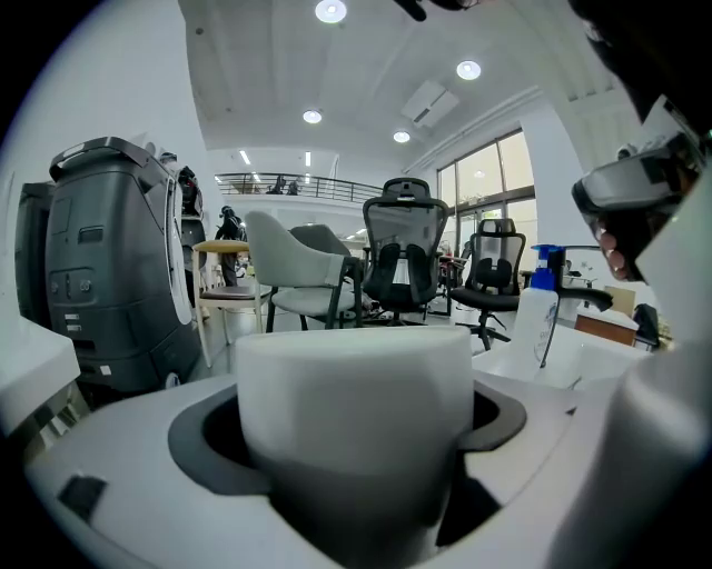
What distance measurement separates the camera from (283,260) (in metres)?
0.529

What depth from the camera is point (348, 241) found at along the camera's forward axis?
6330 millimetres

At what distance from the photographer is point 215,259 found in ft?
8.219

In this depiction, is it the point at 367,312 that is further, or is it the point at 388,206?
the point at 367,312

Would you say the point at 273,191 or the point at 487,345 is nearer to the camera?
the point at 487,345

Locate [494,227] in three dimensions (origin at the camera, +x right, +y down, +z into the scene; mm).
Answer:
(1241, -549, 1253)

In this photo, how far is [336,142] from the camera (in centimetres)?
476.5

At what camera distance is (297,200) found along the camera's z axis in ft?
15.778

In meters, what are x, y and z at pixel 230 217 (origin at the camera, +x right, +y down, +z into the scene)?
(-2.124, -1.164, 2.299)

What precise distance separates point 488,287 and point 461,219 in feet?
13.434

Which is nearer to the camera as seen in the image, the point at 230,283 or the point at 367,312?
the point at 367,312

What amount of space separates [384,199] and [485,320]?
116.6 centimetres

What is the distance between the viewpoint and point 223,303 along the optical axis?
712 mm

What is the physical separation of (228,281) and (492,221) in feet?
11.919

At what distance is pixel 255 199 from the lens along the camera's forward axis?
14.670 ft

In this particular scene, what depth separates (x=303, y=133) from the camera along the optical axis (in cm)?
440.9

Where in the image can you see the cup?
[357,411]

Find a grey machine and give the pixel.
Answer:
(105, 267)

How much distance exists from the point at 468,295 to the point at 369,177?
19.358 ft
